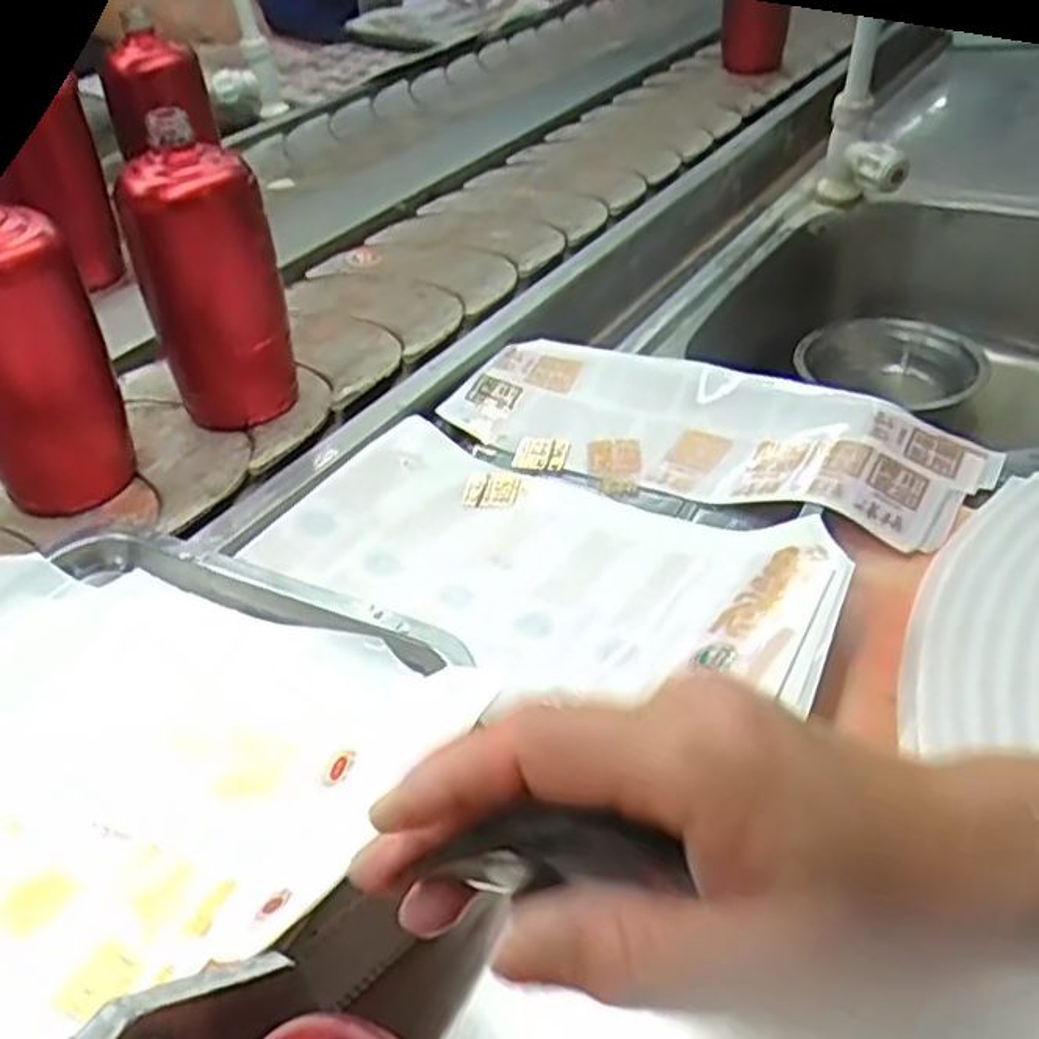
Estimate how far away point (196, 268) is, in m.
0.587
